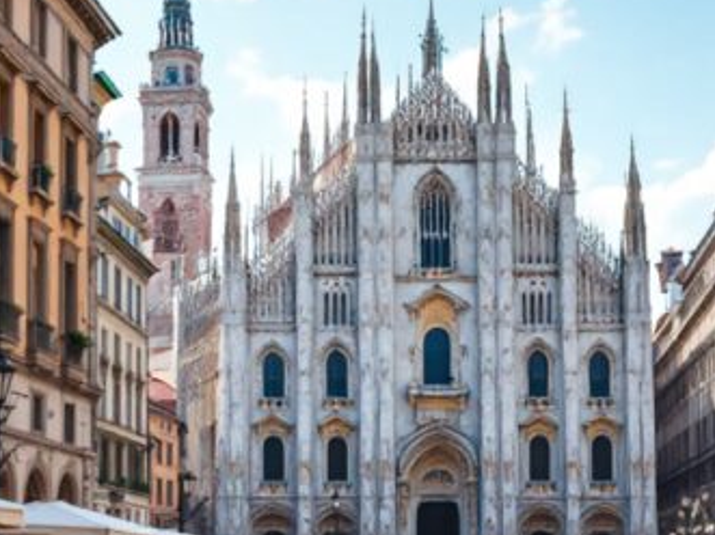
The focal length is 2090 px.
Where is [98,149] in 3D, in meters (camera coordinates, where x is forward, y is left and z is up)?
(53.69, 6.68, 3.04)

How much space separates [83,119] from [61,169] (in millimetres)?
2206

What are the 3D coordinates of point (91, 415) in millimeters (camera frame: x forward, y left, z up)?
(51643, 6592, -3676)

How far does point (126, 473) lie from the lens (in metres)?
66.1

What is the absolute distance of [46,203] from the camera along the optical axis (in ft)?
154

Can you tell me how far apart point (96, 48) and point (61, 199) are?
237 inches

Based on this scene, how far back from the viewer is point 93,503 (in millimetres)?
54659

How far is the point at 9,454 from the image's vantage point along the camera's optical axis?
135ft

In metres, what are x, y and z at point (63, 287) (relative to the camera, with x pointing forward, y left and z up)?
(49.43, 6.98, -0.49)

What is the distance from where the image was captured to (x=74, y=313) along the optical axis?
50.2 metres

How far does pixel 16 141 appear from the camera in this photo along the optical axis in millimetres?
44427

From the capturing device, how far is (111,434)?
207 feet

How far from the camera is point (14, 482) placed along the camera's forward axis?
144ft

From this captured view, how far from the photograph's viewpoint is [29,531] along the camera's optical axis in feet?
97.4
